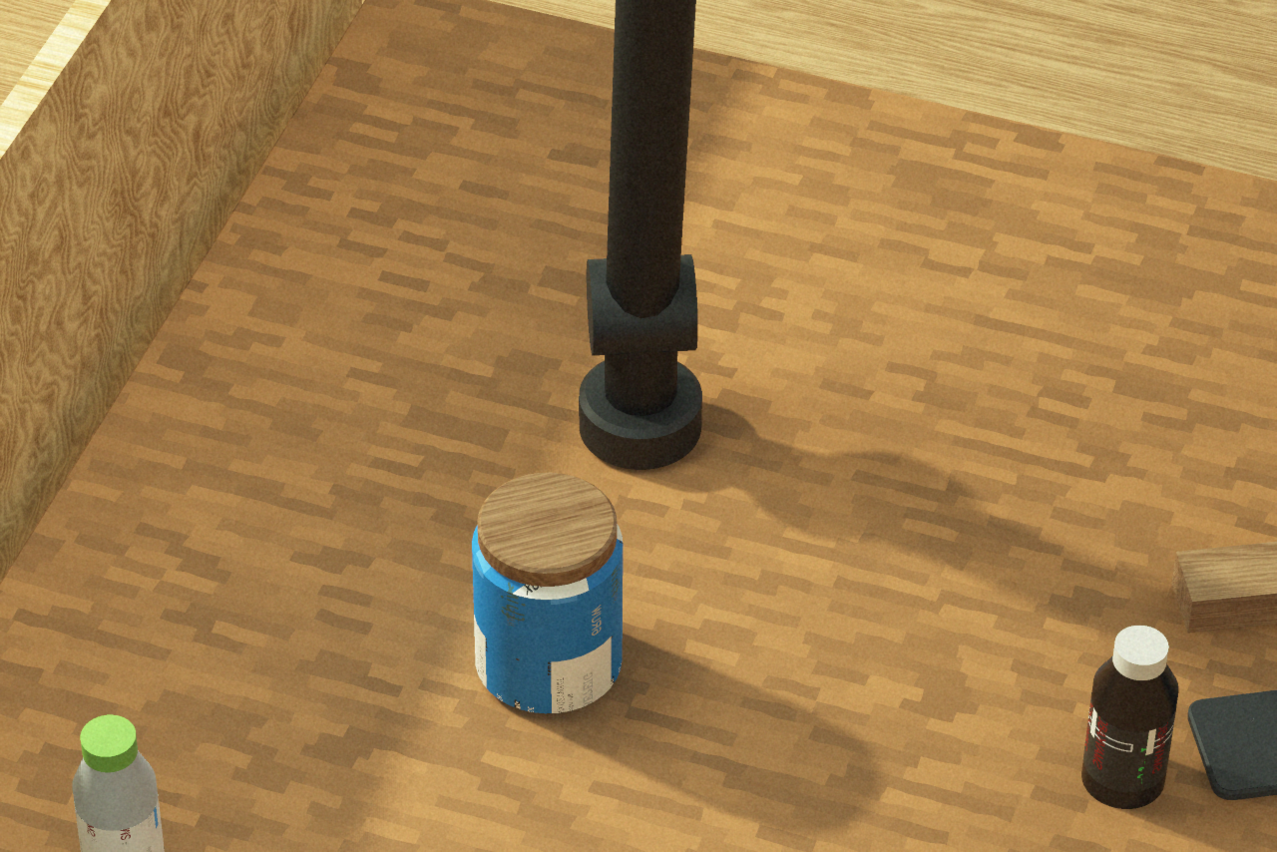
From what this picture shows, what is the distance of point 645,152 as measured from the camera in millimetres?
2342

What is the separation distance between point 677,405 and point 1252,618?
1.232 feet

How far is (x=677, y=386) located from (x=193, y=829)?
1.416 feet

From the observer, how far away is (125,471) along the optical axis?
255.8 centimetres

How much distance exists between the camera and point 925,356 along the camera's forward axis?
263.7 centimetres

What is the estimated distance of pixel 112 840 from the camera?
226.1 centimetres

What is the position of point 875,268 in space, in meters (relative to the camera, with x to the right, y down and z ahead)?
(0.155, -0.103, 2.695)

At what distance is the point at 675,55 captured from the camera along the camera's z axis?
2.272 m

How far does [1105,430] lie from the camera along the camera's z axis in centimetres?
259.1

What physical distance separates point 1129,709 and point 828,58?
1.863 meters

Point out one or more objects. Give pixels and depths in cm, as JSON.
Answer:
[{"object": "jar", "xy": [548, 593], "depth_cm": 234.3}]

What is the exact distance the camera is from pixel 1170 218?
2.732m

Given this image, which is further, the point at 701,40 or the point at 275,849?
the point at 701,40

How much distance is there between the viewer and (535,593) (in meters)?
2.343

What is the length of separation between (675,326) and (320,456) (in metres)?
0.248

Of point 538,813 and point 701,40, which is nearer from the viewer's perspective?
point 538,813

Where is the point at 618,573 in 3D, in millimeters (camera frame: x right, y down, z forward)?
(-12, 84, 2369)

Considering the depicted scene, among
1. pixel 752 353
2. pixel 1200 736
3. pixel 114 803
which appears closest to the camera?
pixel 114 803
